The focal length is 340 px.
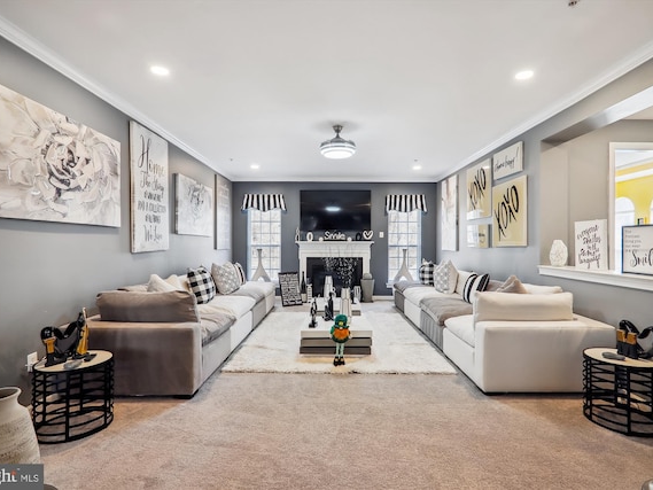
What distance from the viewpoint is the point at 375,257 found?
25.3 feet

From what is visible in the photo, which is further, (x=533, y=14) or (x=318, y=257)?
(x=318, y=257)

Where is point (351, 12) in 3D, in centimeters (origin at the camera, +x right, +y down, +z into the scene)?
(16, -142, 208)

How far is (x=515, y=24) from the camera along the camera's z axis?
2.18 metres

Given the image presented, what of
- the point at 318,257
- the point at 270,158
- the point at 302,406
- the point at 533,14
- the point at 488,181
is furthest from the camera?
the point at 318,257

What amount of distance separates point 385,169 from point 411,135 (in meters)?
2.11

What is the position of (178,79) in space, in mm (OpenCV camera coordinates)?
(-1291, -1444, 2998)

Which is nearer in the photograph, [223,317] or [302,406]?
[302,406]

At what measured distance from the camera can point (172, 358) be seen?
274 centimetres

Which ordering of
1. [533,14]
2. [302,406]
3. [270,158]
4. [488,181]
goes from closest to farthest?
[533,14], [302,406], [488,181], [270,158]

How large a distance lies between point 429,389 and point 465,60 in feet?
8.86

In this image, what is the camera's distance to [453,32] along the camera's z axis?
228 cm

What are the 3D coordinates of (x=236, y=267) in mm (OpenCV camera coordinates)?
(-1583, 407, 6069)

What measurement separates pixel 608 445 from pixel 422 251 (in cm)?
578

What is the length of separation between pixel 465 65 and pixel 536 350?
7.81 ft

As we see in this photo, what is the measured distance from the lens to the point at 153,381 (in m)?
2.74

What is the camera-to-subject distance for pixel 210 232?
622 centimetres

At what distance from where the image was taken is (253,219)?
7.87 metres

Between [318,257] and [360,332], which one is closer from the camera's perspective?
[360,332]

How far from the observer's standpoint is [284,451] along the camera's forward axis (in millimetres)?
2035

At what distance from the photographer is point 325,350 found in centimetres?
379

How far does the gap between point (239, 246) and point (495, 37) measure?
253 inches

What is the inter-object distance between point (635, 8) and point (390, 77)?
1.58 m
